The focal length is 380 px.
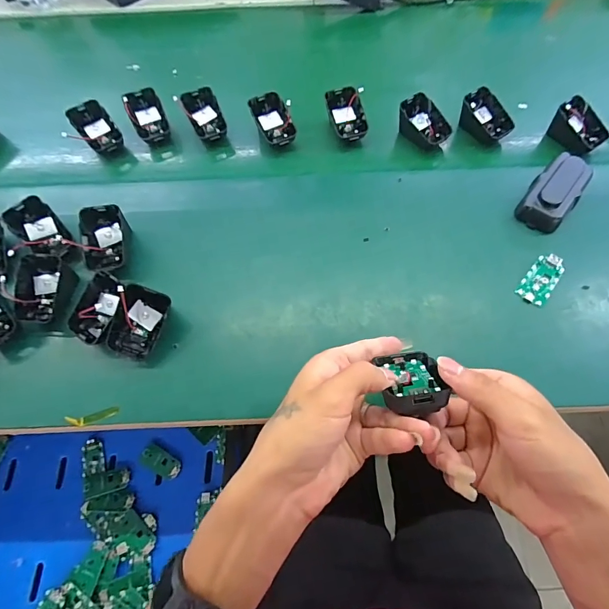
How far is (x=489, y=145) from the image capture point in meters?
0.49

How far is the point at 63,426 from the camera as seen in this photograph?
37.7 cm

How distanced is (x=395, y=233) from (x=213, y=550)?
34.6 centimetres

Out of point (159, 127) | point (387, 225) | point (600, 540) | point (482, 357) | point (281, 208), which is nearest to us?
point (600, 540)

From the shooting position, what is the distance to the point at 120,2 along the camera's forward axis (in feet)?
2.31

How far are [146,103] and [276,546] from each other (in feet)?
1.82

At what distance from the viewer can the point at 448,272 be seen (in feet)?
1.32

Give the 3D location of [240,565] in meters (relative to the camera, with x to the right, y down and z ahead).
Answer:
(-0.037, 0.155, 0.220)

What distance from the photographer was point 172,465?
558 millimetres

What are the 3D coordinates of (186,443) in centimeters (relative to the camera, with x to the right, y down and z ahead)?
(-16.9, 20.5, 56.1)

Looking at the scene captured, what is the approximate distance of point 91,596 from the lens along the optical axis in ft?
1.61

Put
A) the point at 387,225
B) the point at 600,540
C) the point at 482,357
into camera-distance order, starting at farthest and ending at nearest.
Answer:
1. the point at 387,225
2. the point at 482,357
3. the point at 600,540

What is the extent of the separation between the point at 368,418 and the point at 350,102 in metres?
0.43

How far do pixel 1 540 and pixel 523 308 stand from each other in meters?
0.74

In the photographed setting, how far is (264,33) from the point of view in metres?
0.69

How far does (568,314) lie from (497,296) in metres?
0.07

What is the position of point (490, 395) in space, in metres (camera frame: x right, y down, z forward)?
(0.112, 0.055, 0.214)

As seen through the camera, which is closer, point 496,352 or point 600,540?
point 600,540

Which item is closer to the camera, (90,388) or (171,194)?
(90,388)

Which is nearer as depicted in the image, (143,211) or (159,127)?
(143,211)

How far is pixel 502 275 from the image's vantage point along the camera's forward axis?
1.302 ft

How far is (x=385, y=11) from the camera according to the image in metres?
0.68

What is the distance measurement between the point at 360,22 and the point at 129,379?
0.70m
